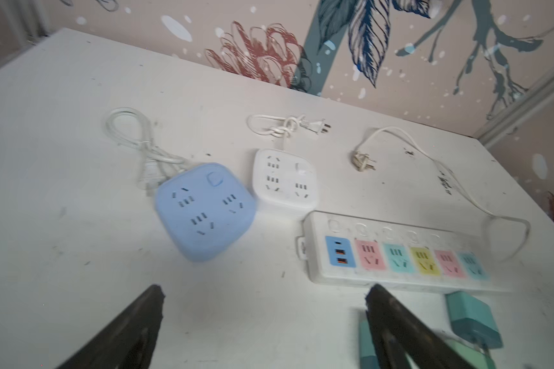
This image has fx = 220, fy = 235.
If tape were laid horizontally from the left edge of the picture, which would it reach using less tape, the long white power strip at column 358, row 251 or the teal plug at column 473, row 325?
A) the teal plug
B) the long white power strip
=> B)
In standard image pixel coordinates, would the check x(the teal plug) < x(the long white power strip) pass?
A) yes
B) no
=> B)
